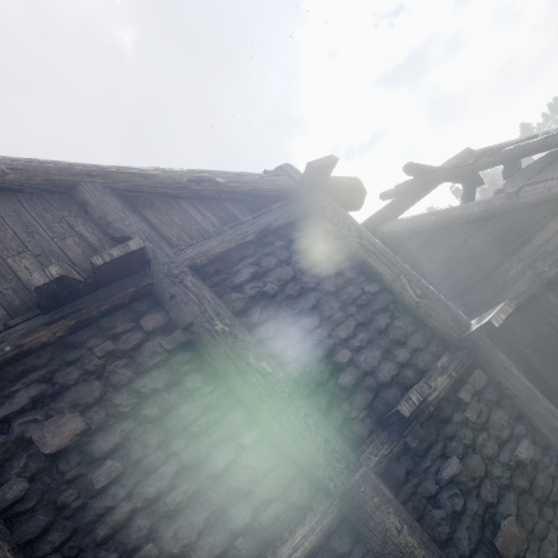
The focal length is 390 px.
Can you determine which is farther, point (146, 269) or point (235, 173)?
point (235, 173)

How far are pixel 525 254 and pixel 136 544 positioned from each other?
7172 millimetres

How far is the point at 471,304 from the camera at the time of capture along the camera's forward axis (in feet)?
26.9

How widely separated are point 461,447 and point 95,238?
4541 mm

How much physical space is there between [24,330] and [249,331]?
2.02m

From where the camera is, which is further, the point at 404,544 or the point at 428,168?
the point at 428,168

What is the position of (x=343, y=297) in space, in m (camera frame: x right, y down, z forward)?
(0.81, 0.23, 4.77)

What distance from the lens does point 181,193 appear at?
5.05 m

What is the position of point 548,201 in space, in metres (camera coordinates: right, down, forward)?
(4.48, -1.29, 6.16)

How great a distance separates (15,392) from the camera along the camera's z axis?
3416 mm

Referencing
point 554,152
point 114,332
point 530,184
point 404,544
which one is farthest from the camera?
point 554,152

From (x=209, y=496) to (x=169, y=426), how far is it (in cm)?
69

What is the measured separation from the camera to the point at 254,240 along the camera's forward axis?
4.92m

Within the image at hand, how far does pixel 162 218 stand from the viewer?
483 cm

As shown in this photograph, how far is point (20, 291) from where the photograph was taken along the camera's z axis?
391 centimetres

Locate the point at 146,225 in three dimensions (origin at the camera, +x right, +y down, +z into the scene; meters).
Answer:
(-1.50, -0.60, 4.59)

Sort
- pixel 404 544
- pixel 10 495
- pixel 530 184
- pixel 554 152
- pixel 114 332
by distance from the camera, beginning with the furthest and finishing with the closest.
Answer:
pixel 554 152 > pixel 530 184 > pixel 114 332 > pixel 404 544 > pixel 10 495

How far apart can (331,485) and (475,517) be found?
1.54m

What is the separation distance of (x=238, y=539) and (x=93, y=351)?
2089 millimetres

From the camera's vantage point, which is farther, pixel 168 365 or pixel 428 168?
pixel 428 168

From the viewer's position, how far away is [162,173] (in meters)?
4.99

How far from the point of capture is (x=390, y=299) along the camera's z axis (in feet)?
16.2

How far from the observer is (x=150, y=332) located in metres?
3.96
